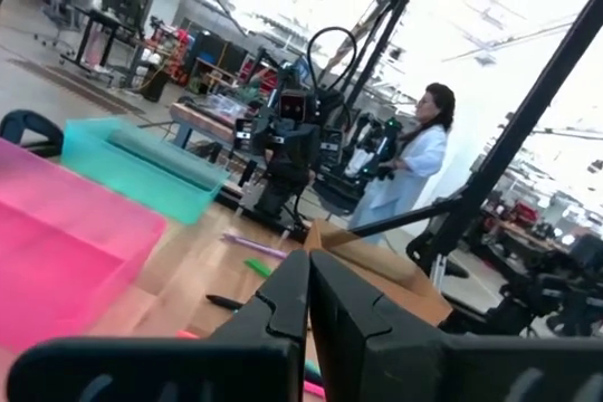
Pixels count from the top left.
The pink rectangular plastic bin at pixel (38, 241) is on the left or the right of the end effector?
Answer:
My answer: left.
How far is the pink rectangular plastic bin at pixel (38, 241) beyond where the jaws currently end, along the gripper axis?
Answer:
The pink rectangular plastic bin at pixel (38, 241) is 251 mm ahead.
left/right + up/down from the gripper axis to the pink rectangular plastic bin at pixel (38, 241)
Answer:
To center the pink rectangular plastic bin at pixel (38, 241) on the tool axis, the gripper moves 271 mm to the left and 114 mm down.
